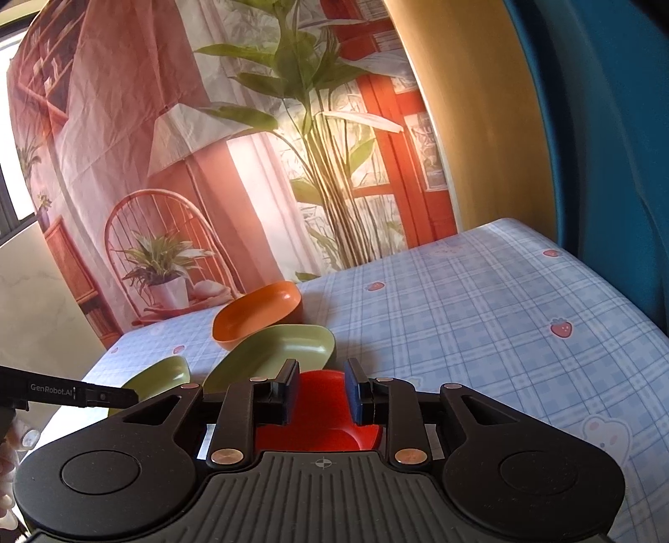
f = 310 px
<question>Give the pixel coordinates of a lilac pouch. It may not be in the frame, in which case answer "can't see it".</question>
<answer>can't see it</answer>
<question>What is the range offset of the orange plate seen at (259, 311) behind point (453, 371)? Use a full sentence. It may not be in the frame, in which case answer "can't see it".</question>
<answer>Compared with point (453, 371), the orange plate seen at (259, 311) is farther from the lens by 27.7 cm.</answer>
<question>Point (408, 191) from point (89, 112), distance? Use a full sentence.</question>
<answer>Going straight from point (408, 191) to point (89, 112) covers 87.9 cm.</answer>
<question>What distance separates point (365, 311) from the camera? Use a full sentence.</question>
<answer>As far as I can tell, point (365, 311) is 43.2 cm from the camera.</answer>
